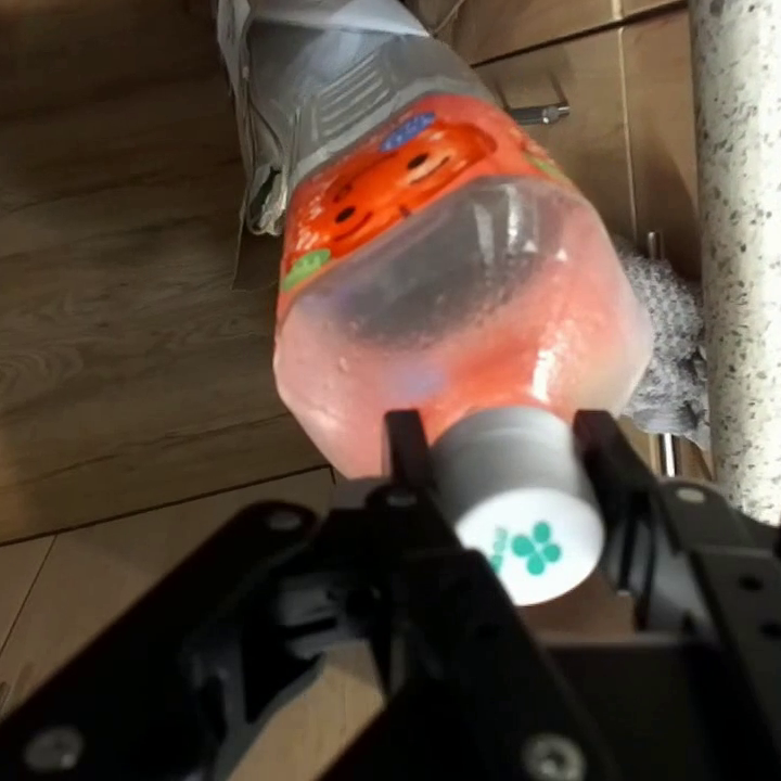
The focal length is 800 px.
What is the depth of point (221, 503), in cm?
115.2
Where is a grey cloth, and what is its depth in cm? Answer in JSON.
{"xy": [666, 410], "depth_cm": 44.9}
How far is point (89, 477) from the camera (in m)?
1.216
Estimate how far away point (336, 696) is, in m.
0.708
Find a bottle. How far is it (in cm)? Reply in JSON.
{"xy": [464, 318], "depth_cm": 18.2}
